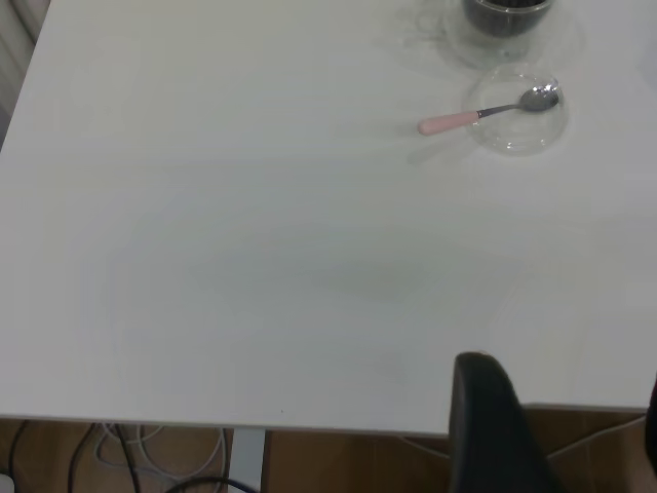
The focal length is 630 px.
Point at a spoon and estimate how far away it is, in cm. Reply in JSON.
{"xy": [541, 98], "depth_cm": 55.4}
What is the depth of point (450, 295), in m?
0.486
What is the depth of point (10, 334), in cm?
48.9
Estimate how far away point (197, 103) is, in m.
0.572
